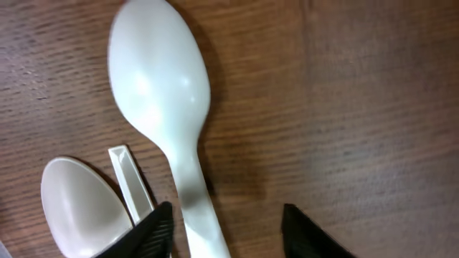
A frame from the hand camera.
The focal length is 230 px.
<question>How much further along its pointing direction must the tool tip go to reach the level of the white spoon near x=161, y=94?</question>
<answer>approximately 0.6 cm</answer>
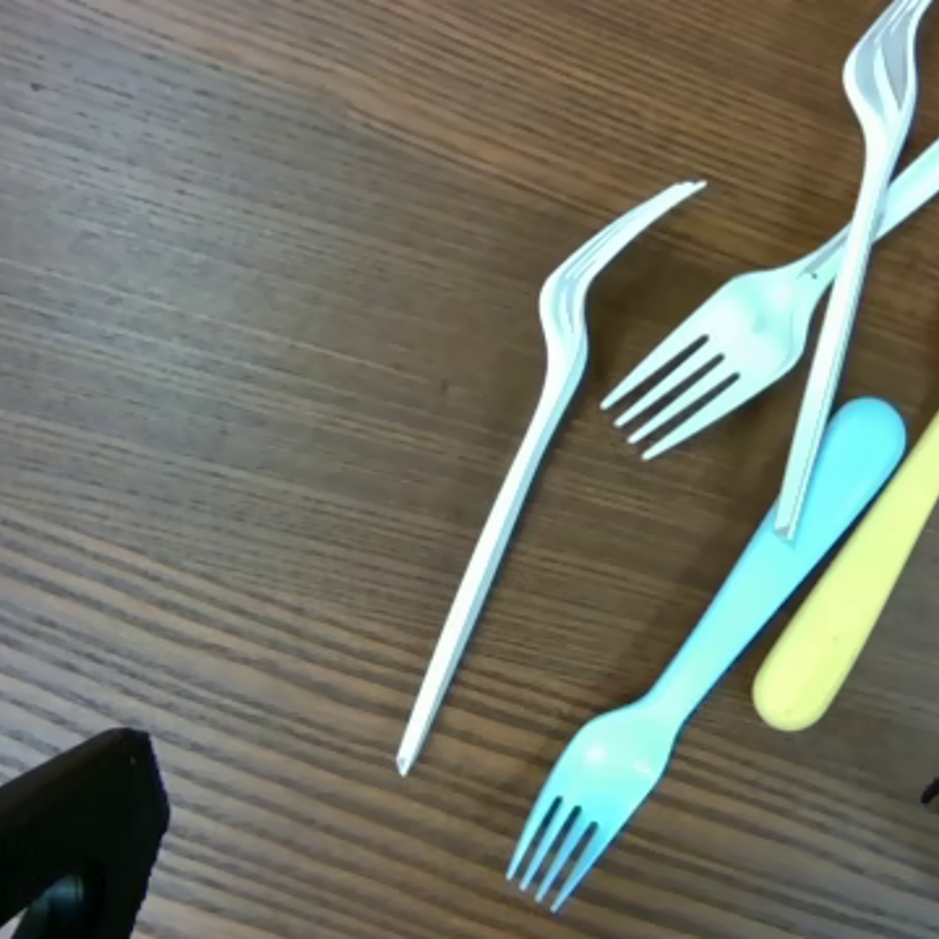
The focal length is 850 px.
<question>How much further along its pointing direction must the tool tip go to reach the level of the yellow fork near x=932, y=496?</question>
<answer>approximately 13.4 cm</answer>
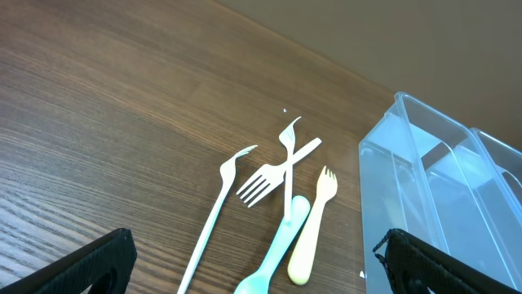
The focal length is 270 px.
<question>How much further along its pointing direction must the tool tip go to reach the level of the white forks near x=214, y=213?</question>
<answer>approximately 11.9 cm</answer>
